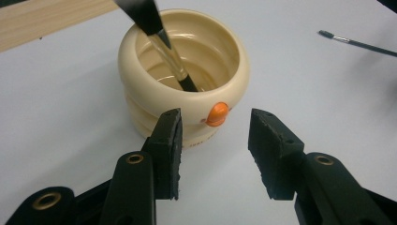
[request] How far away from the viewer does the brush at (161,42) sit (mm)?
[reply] 156 mm
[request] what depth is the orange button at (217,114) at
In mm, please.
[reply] 139 mm
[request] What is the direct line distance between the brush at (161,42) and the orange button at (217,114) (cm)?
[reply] 7.1 cm
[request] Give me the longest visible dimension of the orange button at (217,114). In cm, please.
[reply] 2.0 cm
